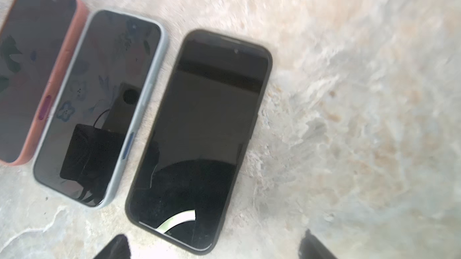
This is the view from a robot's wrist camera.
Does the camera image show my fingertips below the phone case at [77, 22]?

Yes.

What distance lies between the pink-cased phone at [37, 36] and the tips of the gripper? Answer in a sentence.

The separation between the fingertips and the pink-cased phone at [37, 36] measures 224mm.

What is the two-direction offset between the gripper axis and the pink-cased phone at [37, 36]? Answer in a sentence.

In the tool frame, pointing the fingers straight at the pink-cased phone at [37, 36] calls for a shift of 155mm to the left and 61mm up.

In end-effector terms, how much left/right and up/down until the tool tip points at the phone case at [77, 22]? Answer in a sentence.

To center the phone case at [77, 22] on the tool axis, the gripper moves 118mm to the left and 71mm up.

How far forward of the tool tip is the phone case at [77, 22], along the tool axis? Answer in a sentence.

Ignoring sideways offset, the phone case at [77, 22] is ahead of the fingertips along the gripper's axis by 153mm.

